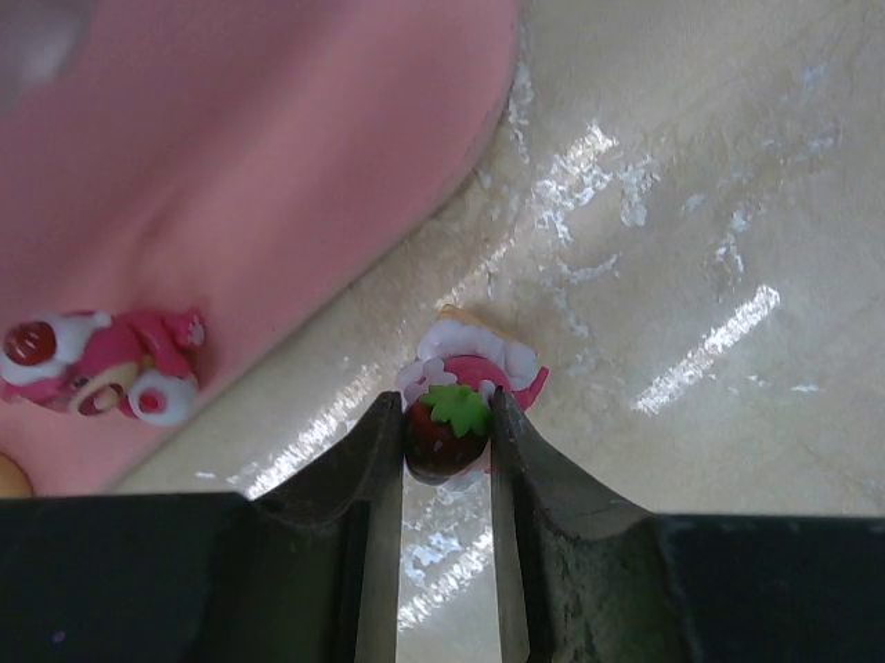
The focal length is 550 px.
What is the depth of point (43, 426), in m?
0.227
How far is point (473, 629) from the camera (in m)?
0.240
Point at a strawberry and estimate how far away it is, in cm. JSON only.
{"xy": [450, 420], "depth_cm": 13.4}
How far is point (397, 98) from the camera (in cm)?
18.9
